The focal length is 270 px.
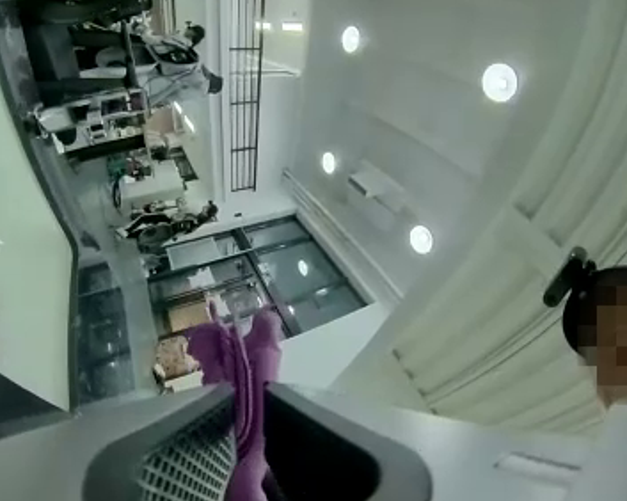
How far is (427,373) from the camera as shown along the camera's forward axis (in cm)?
241.6

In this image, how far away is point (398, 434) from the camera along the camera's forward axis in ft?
0.221

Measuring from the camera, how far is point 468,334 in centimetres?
199.5

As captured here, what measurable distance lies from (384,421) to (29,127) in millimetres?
461

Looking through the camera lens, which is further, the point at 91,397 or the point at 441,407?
the point at 441,407

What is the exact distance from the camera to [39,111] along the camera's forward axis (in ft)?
0.759

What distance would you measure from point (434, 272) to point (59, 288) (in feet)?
6.912

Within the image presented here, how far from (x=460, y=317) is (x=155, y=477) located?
7.600 feet

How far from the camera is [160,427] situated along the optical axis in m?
0.059

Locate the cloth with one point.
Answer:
(246, 402)

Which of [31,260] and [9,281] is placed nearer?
[9,281]

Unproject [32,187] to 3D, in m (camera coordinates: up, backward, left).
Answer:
(0.083, -0.215, 0.343)

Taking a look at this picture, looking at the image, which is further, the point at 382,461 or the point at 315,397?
the point at 315,397

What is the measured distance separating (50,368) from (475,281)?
7.063ft

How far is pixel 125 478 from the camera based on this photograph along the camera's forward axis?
1.51 inches

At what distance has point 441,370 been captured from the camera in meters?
2.286

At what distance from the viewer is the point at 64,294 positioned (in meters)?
0.263

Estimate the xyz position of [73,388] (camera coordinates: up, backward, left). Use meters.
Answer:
(-0.169, -0.213, 0.272)
